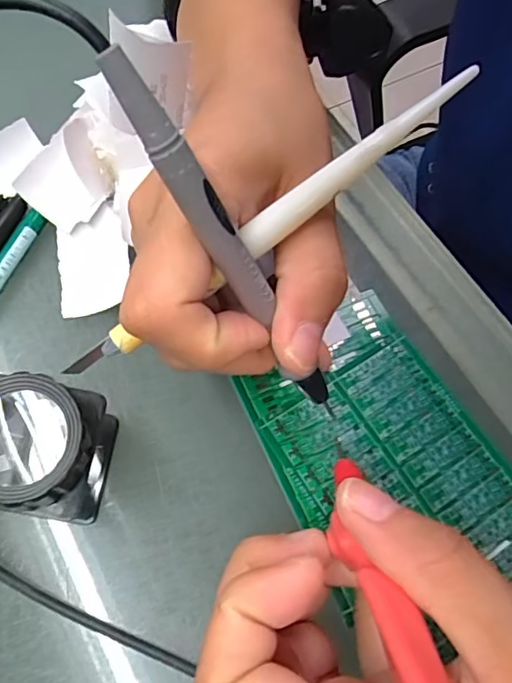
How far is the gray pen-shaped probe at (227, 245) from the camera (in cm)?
14.8
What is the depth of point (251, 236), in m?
0.157
